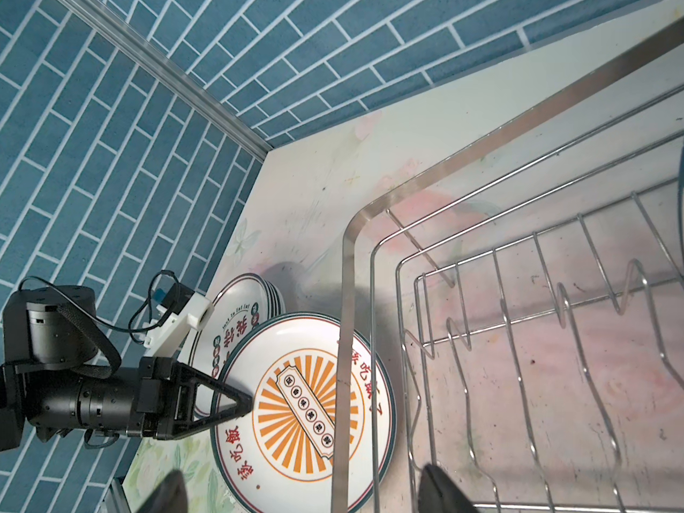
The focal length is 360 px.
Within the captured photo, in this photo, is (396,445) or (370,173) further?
(370,173)

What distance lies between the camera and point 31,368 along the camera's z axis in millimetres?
271

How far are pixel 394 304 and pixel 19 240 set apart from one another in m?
0.627

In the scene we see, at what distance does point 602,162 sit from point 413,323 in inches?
7.58

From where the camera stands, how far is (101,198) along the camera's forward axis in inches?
25.15

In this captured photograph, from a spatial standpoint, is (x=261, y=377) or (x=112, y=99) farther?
(x=112, y=99)

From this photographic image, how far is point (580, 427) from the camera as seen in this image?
0.803 feet

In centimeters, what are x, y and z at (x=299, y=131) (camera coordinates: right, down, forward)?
(-9.2, -23.9, 75.9)

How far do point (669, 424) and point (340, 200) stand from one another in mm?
400

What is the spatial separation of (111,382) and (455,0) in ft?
1.692

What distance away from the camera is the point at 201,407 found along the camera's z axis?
1.121 feet

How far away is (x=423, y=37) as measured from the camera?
0.489 meters

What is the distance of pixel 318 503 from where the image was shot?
30.3 cm

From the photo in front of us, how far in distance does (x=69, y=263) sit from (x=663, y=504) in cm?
78.2

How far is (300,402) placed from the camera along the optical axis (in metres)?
0.335

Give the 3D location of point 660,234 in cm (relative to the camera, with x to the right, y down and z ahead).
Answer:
(20.7, -1.3, 26.8)

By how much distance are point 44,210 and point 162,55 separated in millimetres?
352

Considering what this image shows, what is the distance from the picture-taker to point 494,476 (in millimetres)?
260

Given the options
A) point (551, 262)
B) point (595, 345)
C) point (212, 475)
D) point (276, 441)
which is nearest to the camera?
point (595, 345)

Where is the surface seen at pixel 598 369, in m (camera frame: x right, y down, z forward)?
(0.164, 0.069, 0.253)

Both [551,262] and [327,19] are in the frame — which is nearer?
[551,262]

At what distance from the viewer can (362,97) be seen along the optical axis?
2.014ft

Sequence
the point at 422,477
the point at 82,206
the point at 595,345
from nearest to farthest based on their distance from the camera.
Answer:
1. the point at 422,477
2. the point at 595,345
3. the point at 82,206
